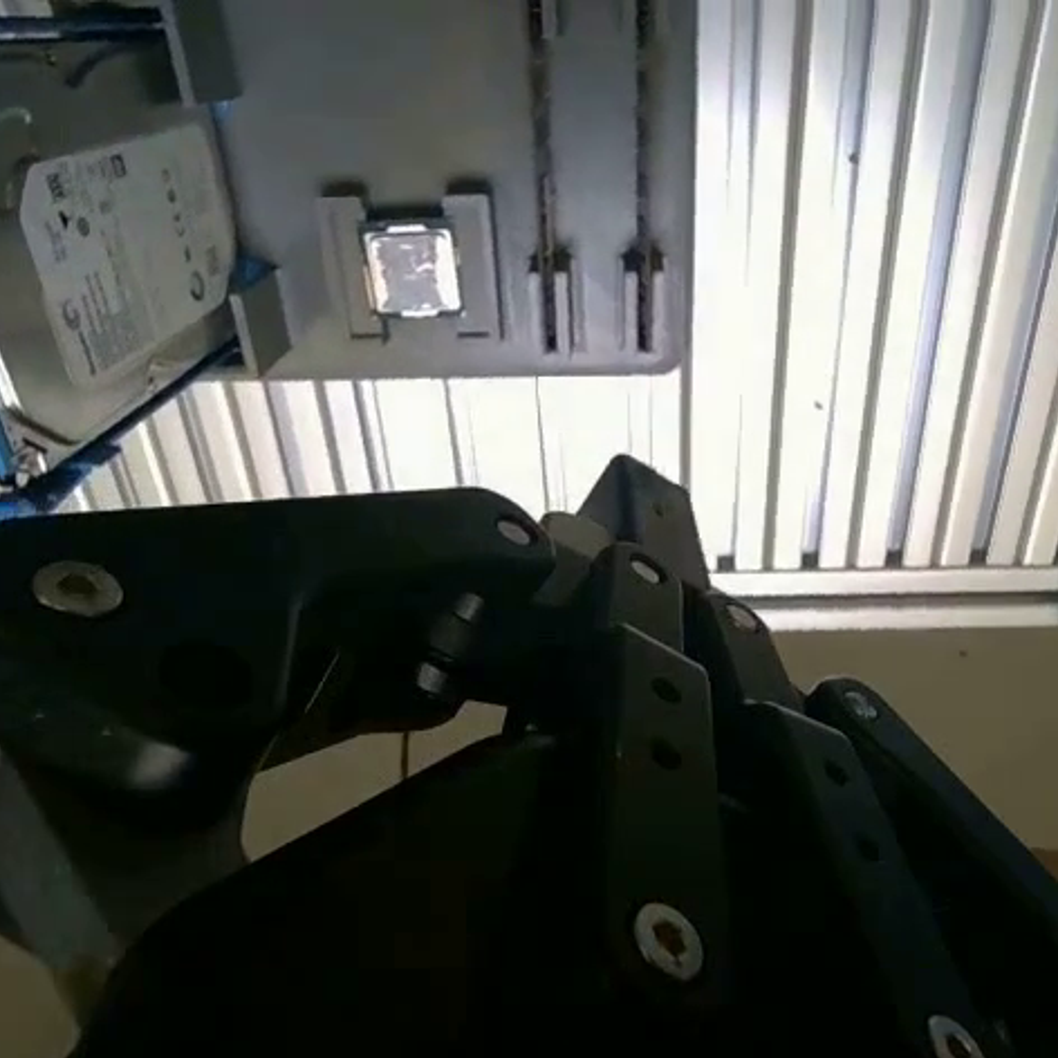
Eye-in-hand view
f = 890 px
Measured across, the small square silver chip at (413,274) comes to 1.3 in.
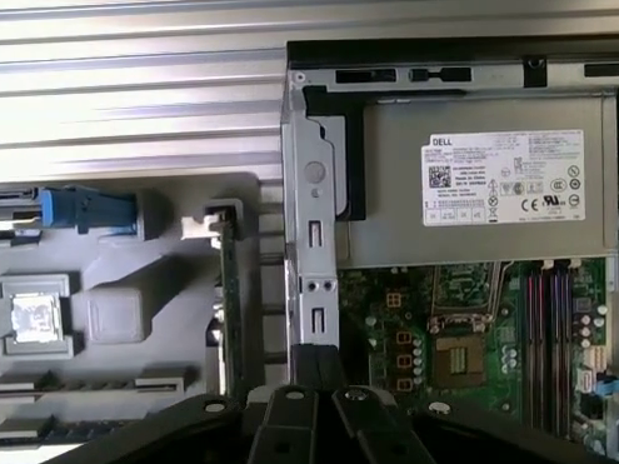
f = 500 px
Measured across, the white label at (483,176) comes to 1.7 in.
